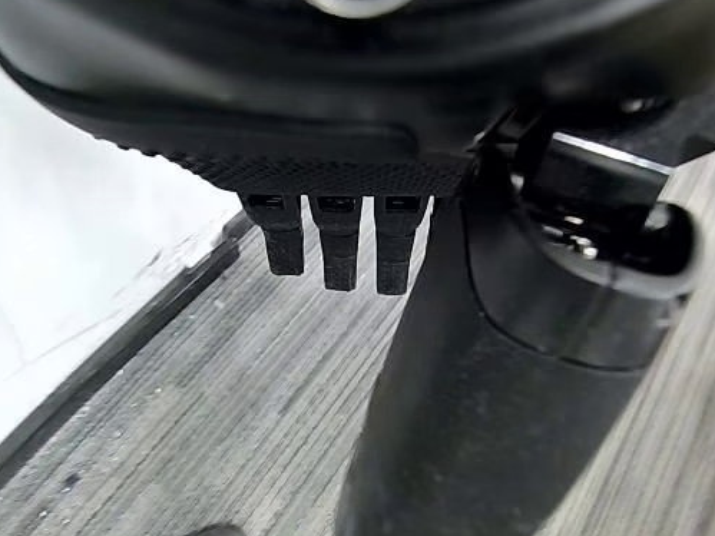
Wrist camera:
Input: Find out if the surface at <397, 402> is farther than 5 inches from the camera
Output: no
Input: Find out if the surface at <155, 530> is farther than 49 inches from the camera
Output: no
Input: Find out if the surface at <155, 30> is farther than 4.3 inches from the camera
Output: no
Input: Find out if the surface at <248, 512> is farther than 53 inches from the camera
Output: no
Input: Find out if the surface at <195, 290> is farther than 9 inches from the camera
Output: yes
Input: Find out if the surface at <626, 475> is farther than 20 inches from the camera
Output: yes
